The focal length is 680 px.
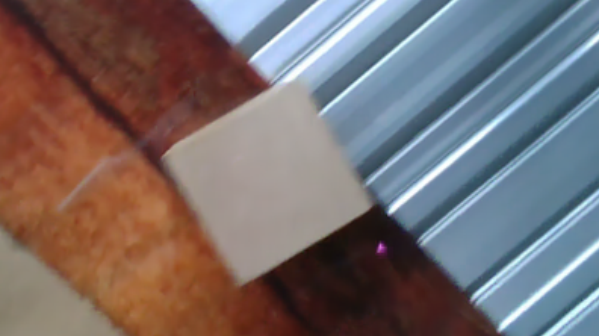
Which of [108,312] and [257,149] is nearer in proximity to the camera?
[257,149]

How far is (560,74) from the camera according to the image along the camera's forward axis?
1.098 feet

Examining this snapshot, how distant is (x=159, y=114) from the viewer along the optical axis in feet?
1.016

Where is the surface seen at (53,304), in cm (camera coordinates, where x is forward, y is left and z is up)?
(30.8, 11.2, -6.3)

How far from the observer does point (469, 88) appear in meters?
0.330

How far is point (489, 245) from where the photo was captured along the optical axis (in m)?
0.339

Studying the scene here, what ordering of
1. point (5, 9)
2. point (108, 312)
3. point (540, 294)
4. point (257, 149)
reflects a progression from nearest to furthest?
point (257, 149) → point (5, 9) → point (108, 312) → point (540, 294)

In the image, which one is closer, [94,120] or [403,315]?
[94,120]

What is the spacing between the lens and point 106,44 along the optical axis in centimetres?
30.3

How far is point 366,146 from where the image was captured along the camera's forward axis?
1.068 ft

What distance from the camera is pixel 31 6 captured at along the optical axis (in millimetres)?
297

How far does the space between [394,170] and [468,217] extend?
43 millimetres

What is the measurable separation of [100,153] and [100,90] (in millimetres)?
29

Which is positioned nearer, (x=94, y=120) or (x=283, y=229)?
(x=283, y=229)

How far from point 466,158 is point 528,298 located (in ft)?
0.252

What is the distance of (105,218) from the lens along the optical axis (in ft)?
1.020

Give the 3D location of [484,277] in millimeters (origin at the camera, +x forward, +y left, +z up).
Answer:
(340, -90, -53)

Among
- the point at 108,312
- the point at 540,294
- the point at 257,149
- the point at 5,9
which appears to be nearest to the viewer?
the point at 257,149

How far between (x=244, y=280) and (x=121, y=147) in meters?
0.093

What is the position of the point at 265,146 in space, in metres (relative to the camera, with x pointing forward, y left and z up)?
(0.257, 0.013, 0.008)

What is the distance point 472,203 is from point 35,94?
0.691ft

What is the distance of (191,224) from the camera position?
12.48 inches

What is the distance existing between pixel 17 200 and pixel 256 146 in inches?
4.88
